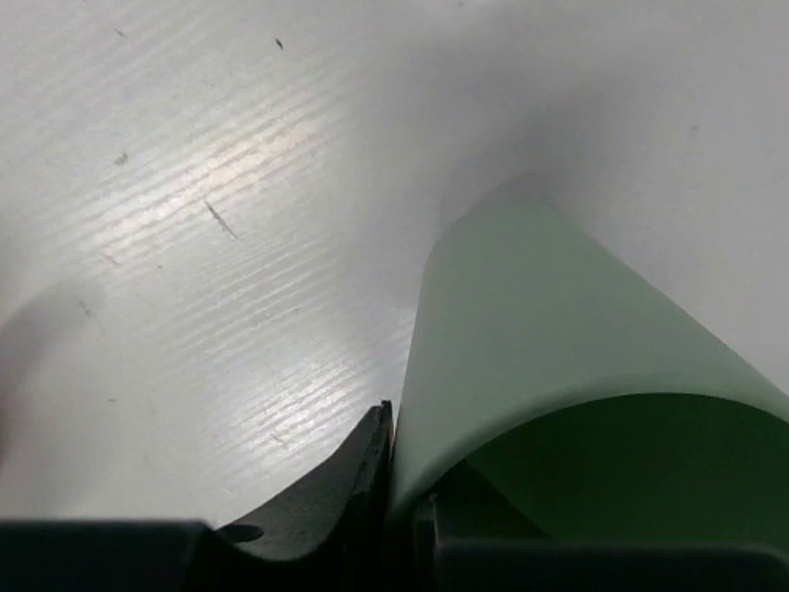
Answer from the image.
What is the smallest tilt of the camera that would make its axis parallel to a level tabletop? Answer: roughly 76 deg
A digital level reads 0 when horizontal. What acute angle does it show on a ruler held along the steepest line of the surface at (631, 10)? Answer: roughly 0 deg
